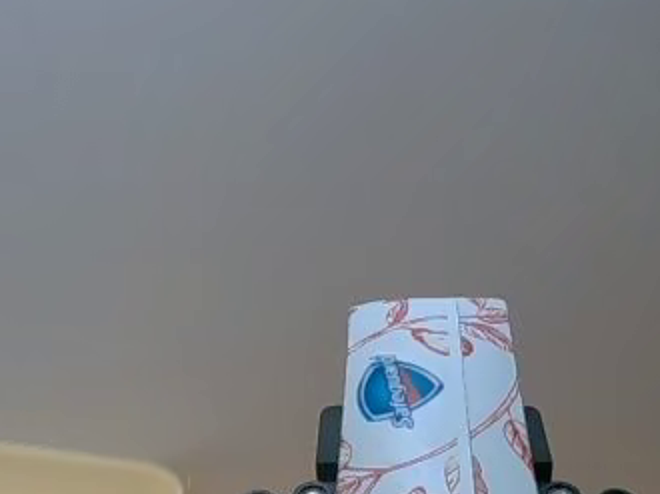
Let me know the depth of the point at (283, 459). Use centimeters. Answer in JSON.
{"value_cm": 45.9}

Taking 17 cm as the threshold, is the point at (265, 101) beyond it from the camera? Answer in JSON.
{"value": true}

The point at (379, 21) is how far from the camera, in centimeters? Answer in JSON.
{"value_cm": 38.2}

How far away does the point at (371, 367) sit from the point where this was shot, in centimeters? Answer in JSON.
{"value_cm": 15.7}

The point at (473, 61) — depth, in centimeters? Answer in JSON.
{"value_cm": 37.2}

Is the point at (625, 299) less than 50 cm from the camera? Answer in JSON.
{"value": true}

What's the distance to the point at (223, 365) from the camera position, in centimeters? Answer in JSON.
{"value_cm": 45.9}

